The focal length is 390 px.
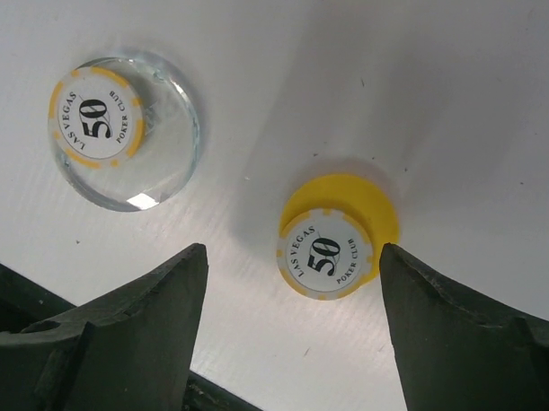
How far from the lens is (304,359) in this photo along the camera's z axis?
182 millimetres

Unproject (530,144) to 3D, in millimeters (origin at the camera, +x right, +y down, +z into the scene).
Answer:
(101, -24, 145)

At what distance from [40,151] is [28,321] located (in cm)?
9.2

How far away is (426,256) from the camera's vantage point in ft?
0.531

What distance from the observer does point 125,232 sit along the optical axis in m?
0.182

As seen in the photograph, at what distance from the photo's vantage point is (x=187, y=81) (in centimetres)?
16.2

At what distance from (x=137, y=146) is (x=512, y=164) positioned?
0.493 ft

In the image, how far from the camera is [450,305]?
0.278 ft

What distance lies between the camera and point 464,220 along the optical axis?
15.6cm

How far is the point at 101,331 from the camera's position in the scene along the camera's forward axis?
0.071m

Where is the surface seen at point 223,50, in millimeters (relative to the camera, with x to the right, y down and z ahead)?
(-20, -62, 157)

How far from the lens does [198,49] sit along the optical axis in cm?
15.8

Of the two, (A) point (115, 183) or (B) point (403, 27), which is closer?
(B) point (403, 27)

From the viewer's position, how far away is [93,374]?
6.7 centimetres

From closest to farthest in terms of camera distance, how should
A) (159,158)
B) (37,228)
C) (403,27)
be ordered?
(403,27)
(159,158)
(37,228)

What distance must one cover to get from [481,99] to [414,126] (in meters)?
0.027

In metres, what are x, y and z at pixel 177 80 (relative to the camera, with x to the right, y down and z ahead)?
(-0.040, -0.052, 0.162)

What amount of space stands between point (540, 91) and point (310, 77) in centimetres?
8.8

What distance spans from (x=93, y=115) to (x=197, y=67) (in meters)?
0.045

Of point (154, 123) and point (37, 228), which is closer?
point (154, 123)

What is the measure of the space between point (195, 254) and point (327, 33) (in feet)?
0.318

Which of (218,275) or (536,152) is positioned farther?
(218,275)

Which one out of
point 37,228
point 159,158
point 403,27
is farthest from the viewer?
point 37,228
